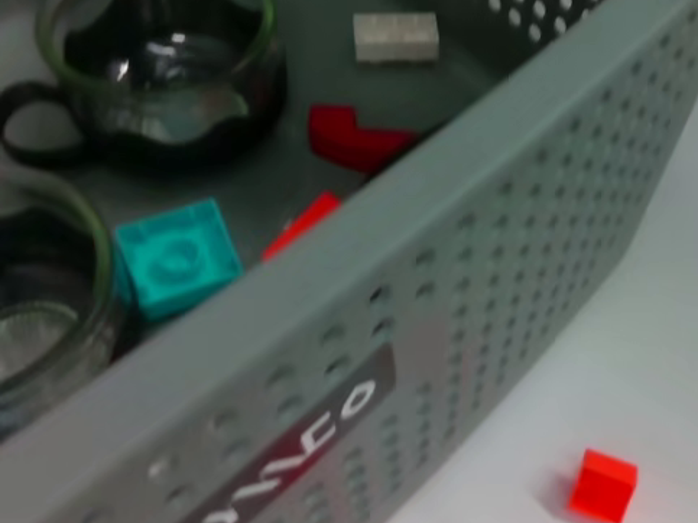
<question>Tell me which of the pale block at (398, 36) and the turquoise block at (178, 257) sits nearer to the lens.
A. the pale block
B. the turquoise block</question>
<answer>B</answer>
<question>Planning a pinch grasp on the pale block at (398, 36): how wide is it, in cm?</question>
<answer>1.9 cm</answer>
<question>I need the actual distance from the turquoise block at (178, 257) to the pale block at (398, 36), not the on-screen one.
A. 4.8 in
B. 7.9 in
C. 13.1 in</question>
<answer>A</answer>
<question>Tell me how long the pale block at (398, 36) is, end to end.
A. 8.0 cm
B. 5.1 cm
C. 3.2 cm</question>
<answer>C</answer>
